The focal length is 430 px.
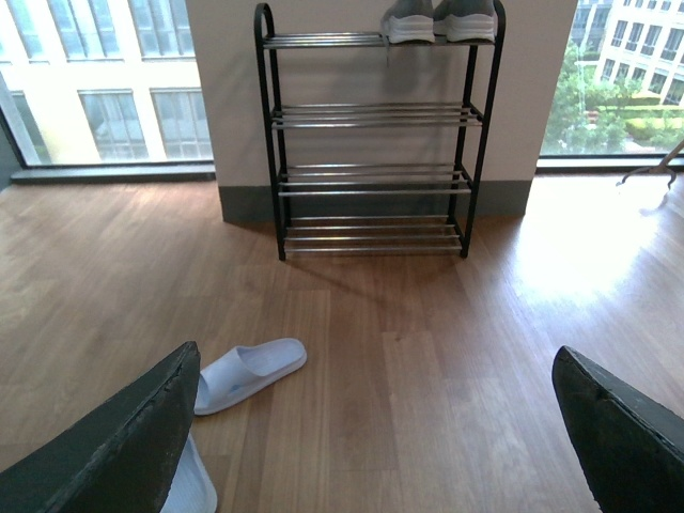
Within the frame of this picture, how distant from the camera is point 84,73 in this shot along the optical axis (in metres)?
1.427

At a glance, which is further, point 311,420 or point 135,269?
point 135,269

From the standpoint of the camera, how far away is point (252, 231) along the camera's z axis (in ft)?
4.051

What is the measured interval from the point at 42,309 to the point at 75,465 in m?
1.089

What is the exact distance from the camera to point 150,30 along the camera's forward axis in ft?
4.471

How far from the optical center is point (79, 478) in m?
0.060

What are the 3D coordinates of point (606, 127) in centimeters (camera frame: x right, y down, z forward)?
(98.1, -49.8, 156.6)

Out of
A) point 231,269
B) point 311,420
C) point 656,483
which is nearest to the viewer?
point 656,483

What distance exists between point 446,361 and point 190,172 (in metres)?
1.148

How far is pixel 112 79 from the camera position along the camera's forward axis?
4.725 feet

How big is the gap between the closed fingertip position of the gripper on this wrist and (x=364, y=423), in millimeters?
649

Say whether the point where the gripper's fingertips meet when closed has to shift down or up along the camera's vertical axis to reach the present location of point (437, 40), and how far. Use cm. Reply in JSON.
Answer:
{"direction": "up", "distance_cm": 46.9}

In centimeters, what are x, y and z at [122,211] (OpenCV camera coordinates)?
(-70.5, -16.2, 135.7)

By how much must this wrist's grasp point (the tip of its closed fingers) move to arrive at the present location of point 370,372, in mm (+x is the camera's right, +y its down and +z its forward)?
(44, 183, 688)

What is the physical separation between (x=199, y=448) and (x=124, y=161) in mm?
1291

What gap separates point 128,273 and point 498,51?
98.2cm

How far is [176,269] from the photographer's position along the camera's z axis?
1.073m

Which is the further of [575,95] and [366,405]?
[575,95]

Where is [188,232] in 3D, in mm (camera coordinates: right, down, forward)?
(-446, -85, 1235)

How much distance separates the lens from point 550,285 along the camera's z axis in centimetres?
100.0

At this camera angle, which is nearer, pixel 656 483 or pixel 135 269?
pixel 656 483

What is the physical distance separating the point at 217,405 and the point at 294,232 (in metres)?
0.589

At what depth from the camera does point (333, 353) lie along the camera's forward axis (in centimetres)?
82.6

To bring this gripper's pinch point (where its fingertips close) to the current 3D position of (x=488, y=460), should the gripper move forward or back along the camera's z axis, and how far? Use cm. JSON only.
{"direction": "forward", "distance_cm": 54.3}

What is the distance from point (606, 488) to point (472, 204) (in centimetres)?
108.0

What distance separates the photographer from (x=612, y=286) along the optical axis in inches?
39.05

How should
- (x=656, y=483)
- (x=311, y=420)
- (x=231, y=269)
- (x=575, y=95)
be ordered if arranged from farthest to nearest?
(x=575, y=95) > (x=231, y=269) > (x=311, y=420) > (x=656, y=483)
